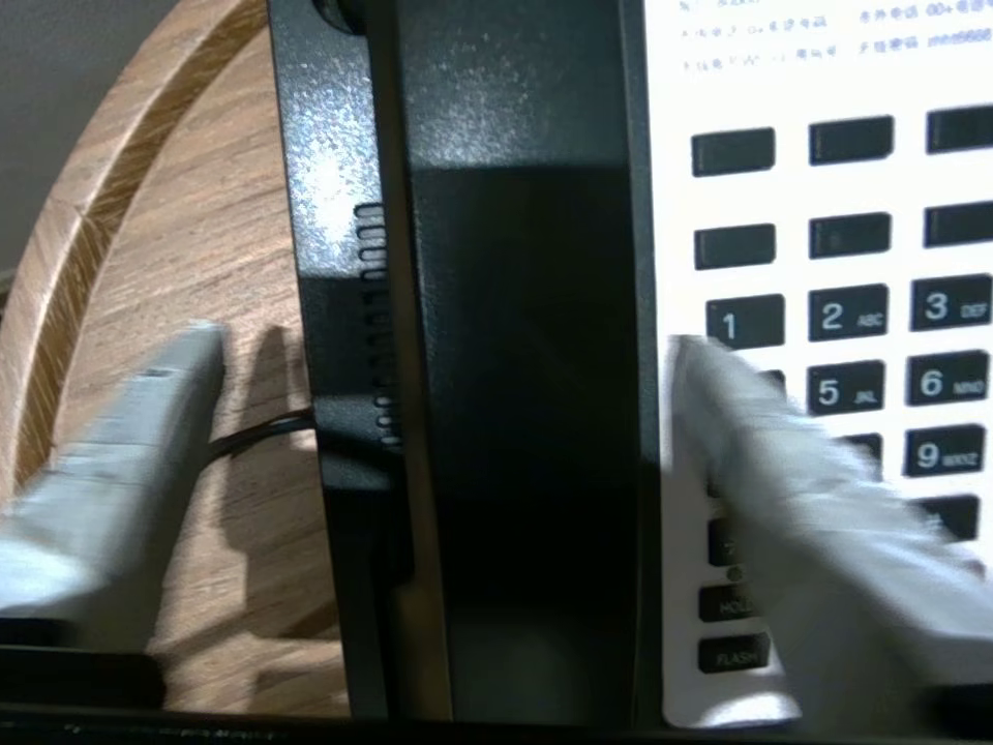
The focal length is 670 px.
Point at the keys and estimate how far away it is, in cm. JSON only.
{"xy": [854, 310], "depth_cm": 13.3}
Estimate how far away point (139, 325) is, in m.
0.183
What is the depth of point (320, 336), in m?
0.142
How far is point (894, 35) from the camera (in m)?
0.126
